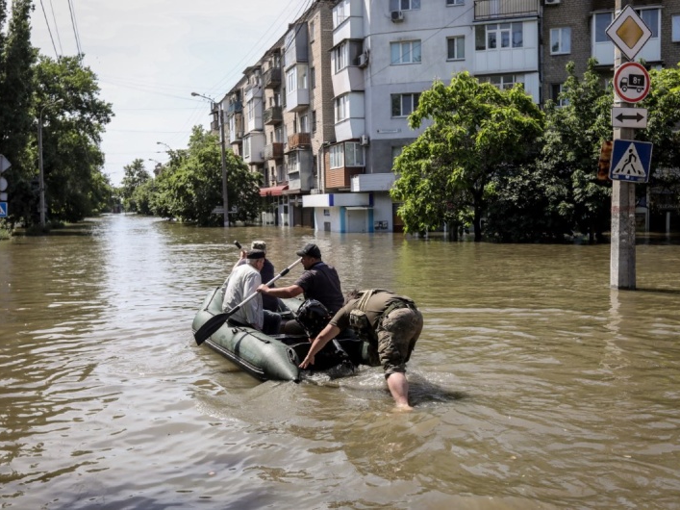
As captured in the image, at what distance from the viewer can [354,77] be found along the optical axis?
4297 cm

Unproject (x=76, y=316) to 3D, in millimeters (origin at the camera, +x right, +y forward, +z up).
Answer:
(-4578, 12812, -1061)

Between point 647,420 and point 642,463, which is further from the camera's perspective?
point 647,420

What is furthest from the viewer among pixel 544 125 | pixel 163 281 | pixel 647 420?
pixel 544 125

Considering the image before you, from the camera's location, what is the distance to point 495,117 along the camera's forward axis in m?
31.2

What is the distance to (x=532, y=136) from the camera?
32066mm

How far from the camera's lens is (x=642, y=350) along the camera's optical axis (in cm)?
908

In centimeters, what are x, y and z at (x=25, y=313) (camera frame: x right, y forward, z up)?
(-559, 1310, -103)

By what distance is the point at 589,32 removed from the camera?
38364 mm

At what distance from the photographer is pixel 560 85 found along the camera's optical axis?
130 ft

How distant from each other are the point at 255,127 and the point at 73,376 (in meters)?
64.1

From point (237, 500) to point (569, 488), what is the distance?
2.18 metres

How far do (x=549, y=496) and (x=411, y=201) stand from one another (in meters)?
28.4

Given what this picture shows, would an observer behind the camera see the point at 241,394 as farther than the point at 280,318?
No

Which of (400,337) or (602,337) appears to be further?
(602,337)

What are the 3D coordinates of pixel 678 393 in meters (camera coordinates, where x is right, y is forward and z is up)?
(3.26, 7.09, -1.33)

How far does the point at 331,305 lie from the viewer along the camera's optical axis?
829 centimetres

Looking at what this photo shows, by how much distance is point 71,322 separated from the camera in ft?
39.7

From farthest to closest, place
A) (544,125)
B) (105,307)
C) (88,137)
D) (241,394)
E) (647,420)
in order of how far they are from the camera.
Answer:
(88,137) > (544,125) > (105,307) > (241,394) > (647,420)

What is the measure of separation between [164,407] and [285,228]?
47.7 m

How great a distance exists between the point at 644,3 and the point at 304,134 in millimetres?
23795

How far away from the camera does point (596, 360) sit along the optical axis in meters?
8.62

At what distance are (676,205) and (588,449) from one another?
99.0ft
